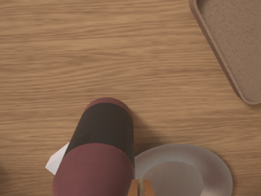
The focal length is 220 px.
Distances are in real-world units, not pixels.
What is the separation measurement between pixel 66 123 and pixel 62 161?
103 mm

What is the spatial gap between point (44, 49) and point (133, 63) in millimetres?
91

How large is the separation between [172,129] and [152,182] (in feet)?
0.26

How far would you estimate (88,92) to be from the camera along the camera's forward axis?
0.786ft

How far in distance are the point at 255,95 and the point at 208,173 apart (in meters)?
0.11

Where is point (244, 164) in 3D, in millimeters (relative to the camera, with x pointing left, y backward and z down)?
(-148, -278, 87)

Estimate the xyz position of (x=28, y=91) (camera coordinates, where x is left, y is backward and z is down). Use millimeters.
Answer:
(110, -239, -7)

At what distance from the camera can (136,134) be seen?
260mm

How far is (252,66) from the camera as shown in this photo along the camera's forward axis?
0.742 ft

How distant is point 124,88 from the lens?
238 mm

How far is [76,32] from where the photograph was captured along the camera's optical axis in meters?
0.22

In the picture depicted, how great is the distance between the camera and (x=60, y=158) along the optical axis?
0.812 feet

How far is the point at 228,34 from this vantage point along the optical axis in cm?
21.4

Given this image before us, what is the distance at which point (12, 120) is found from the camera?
252mm

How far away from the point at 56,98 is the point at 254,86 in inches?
8.57

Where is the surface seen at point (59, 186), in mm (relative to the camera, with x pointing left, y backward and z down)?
(46, -143, 57)

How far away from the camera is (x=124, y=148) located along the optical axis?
16.8cm
